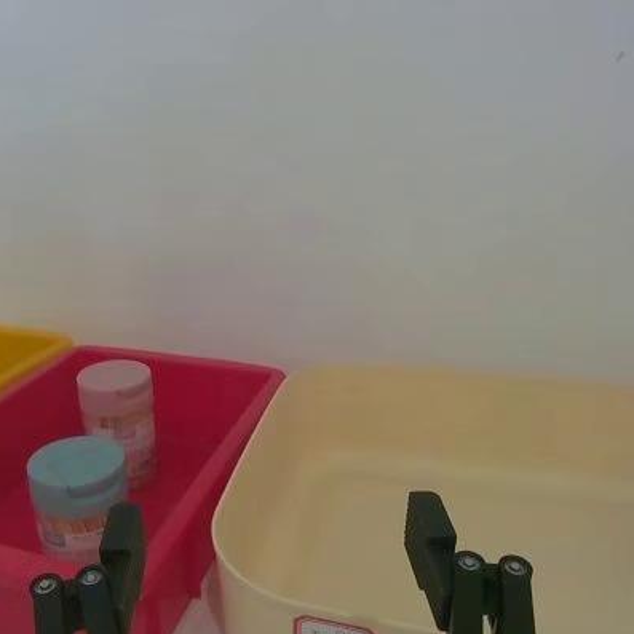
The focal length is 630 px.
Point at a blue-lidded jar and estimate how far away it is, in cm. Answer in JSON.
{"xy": [79, 471], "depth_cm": 31.2}
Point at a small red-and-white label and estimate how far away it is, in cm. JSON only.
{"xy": [309, 630], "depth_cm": 23.4}
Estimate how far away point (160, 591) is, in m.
0.30
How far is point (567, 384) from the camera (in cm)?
42.5
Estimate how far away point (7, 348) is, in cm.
54.0
